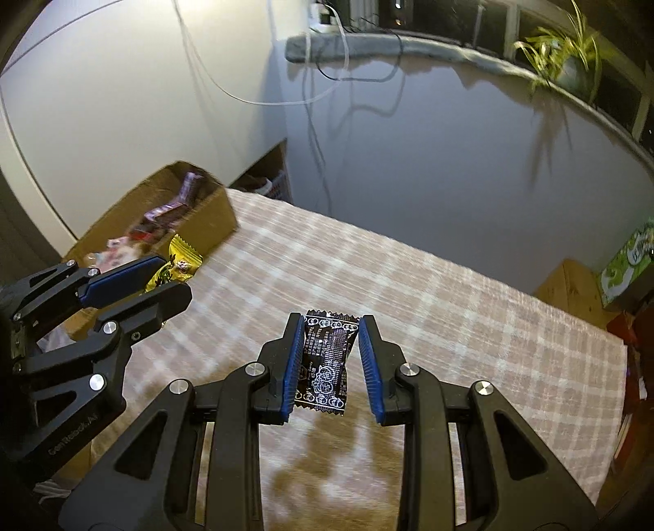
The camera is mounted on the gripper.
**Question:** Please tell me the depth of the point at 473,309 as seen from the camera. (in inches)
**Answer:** 8.1in

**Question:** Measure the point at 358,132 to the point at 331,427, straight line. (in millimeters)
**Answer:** 621mm

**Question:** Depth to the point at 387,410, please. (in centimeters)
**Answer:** 6.3cm

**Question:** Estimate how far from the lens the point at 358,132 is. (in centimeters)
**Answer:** 58.2cm

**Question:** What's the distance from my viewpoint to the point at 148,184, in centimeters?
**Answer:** 29.5cm

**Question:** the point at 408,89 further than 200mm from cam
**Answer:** yep

